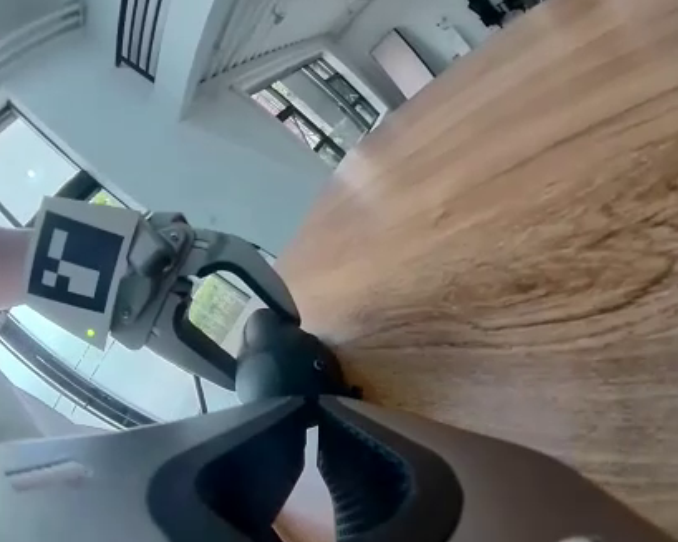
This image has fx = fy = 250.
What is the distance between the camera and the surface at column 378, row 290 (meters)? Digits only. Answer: 0.23
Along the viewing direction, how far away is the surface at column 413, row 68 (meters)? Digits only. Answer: 3.79
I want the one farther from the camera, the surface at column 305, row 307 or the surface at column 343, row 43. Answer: surface at column 343, row 43
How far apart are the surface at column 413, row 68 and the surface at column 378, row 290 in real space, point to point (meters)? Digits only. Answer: 5.27
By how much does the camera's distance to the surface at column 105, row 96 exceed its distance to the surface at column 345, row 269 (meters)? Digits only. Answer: 1.35
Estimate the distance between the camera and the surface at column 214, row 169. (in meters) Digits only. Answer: 2.34
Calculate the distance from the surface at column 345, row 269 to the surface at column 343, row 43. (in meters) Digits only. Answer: 5.54
